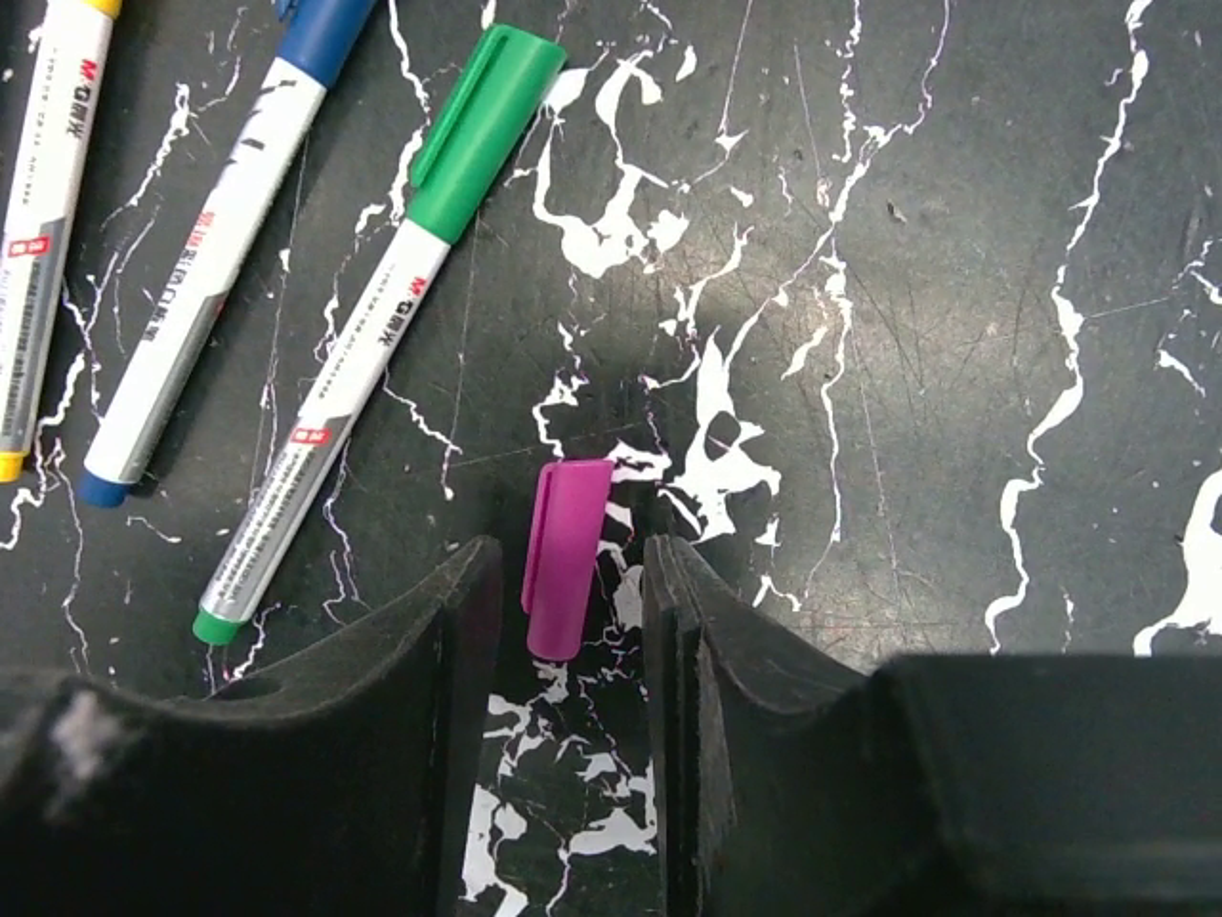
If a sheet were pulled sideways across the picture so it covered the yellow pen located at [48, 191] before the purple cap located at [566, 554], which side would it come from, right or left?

Left.

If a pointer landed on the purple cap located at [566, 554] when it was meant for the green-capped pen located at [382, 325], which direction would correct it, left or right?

Left.

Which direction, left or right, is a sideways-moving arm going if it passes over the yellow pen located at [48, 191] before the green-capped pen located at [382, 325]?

Right.

